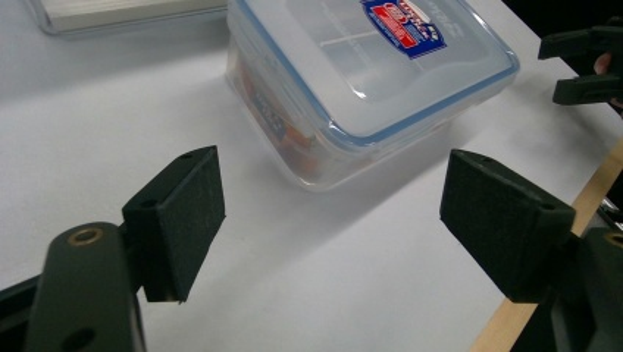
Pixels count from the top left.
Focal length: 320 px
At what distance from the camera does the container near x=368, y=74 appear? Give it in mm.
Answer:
170
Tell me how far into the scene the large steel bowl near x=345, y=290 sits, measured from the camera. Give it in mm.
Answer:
not in the image
